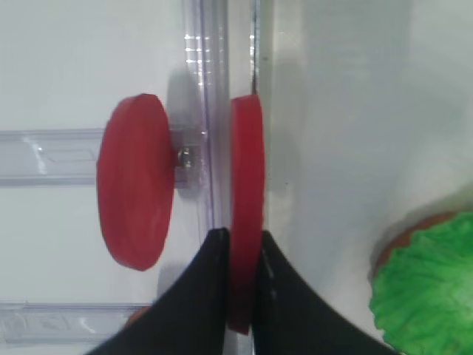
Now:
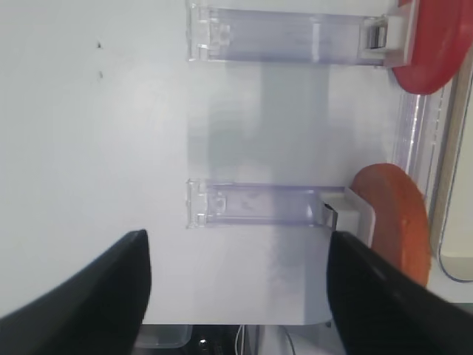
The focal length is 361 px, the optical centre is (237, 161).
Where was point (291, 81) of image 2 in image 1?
[64, 203]
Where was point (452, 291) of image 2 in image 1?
out of view
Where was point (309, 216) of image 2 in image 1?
hidden
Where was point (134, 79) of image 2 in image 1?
out of view
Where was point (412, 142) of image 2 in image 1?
hidden
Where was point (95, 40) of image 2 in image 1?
out of view
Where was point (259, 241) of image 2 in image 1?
out of view
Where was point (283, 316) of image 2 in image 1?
out of view
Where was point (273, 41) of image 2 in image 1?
[29, 162]
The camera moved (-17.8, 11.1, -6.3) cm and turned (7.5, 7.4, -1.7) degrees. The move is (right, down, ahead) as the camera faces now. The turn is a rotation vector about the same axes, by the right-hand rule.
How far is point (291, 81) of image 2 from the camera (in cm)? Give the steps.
In image 1: (64, 203)
Lens distortion: small
Corrected for the turn = (64, 203) rotated by (-7.5, -7.4, 1.7) degrees = (-5, 251)
Shift in x = -5 - 291 = -296 px
Pixels from centre = -5 - 237 = -242 px
Depth = (focal length * move right - pixels from centre * move ahead) / shift = (361 * (-17.8) - (-242) * (-6.3)) / (-296) = (-6425.8 - 1524.6) / (-296) = -7950.4 / (-296) = 26.9 cm
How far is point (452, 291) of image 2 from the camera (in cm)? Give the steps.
In image 1: out of view, so can't triangulate
Depth by eye ~ 31.8 cm
